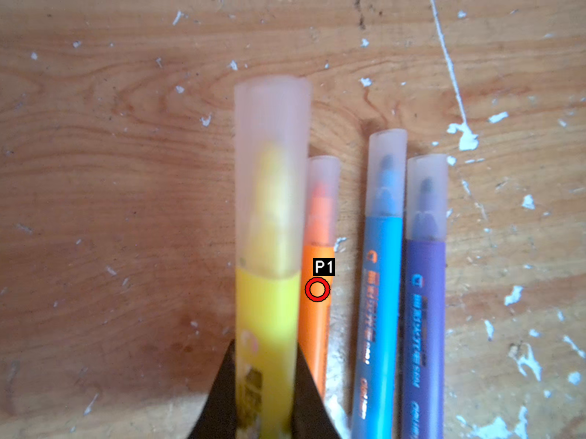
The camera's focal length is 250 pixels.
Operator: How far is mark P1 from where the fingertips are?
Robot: 3.3 cm.
